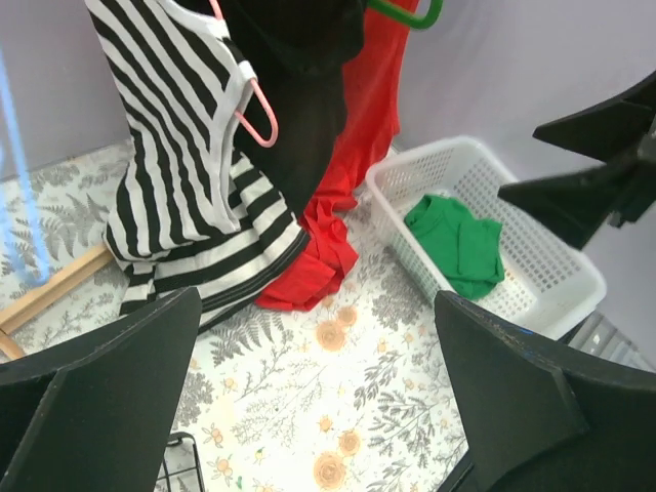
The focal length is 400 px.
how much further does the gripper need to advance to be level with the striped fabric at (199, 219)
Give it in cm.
roughly 19.9 centimetres

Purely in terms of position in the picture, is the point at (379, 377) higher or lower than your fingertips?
lower

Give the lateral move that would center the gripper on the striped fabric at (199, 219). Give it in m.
left: 0.121 metres

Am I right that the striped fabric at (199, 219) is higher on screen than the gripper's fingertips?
yes

